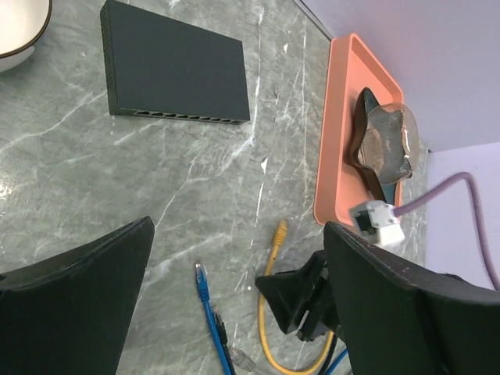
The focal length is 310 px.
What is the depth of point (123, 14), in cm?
27.9
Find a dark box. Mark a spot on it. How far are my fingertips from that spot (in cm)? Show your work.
Where the fingertips would meet: pixel (236, 225), depth ≈ 14.9 cm
Dark box: pixel (170, 68), depth ≈ 30.8 cm
Ahead = object depth − fingertip depth = 30.8 − 14.9 = 15.9 cm
Right of the fingertips ≈ -7.3 cm
Down from the fingertips ≈ -14.0 cm
Distance = √(ahead² + right² + down²) = √(15.9² + (-7.3)² + (-14.0)²) = 22.4 cm
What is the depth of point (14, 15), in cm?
22.3
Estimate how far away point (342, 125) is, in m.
0.491
